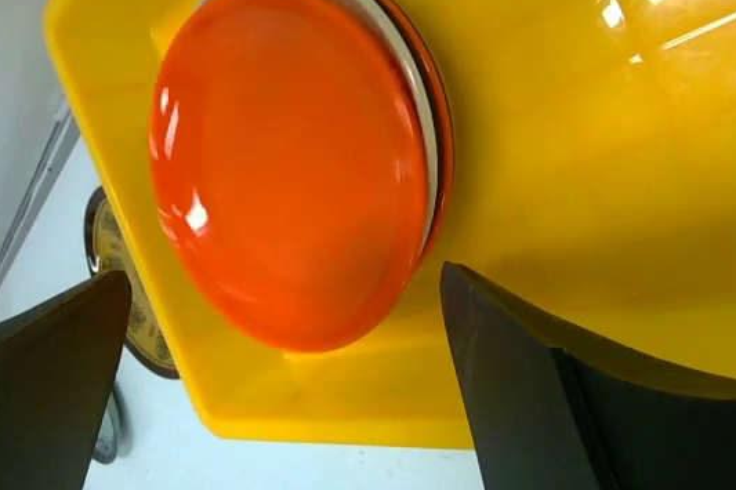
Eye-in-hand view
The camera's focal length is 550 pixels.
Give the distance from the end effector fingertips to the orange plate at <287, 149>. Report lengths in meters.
0.076 meters.
